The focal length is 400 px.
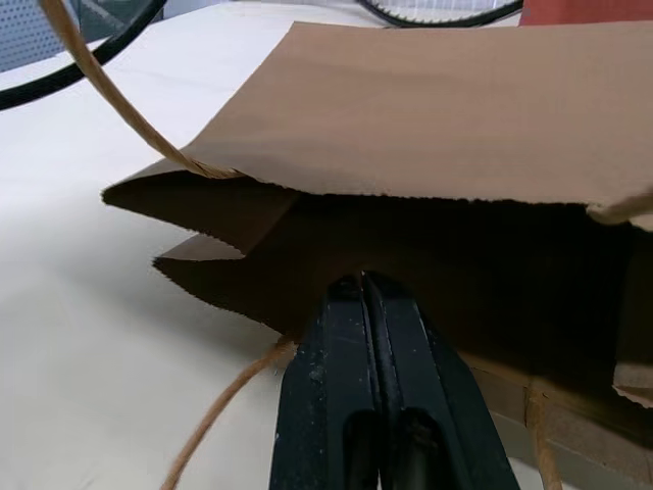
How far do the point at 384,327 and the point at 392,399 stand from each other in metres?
0.01

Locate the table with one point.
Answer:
(91, 336)

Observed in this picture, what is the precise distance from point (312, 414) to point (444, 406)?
0.02m

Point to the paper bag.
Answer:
(450,124)

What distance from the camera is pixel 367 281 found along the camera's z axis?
86 millimetres

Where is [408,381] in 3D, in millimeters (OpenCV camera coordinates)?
(14, 21, 62)

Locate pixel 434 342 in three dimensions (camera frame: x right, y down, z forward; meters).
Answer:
(0.020, 0.017, 0.069)

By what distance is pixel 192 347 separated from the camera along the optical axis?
0.15 meters

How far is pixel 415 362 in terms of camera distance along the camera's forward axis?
0.213 feet

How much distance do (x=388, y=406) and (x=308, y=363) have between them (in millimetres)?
15

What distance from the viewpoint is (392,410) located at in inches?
2.38

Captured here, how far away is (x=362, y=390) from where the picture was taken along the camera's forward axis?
6.1 centimetres

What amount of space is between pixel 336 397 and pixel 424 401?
1.3 cm

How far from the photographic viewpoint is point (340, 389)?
6.1 centimetres

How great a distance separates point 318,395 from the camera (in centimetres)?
6.2

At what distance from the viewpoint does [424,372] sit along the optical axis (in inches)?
2.51
